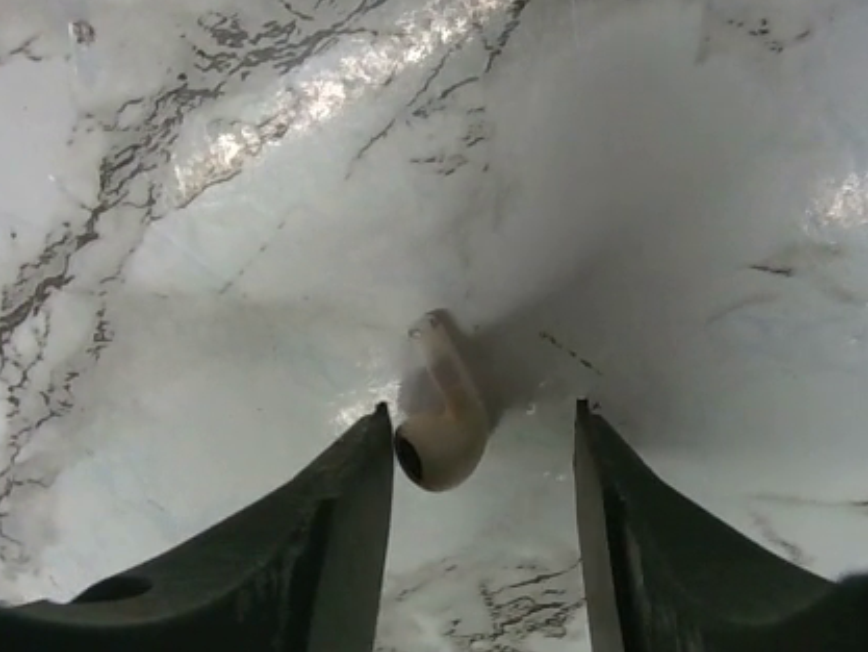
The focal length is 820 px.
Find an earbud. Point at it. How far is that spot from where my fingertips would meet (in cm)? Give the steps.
Where the fingertips would meet: at (482, 437), depth ~ 14.9 cm
Earbud: at (438, 440), depth ~ 14.4 cm
Forward = object depth - fingertip depth = 14.4 - 14.9 = -0.5 cm
Right of the fingertips ~ -0.8 cm
Down from the fingertips ~ 0.0 cm
Straight-line distance = sqrt(forward**2 + right**2 + down**2) = sqrt((-0.5)**2 + (-0.8)**2 + 0.0**2) = 0.9 cm
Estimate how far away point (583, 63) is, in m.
0.124
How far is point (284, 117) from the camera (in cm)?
13.7
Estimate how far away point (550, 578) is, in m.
0.169
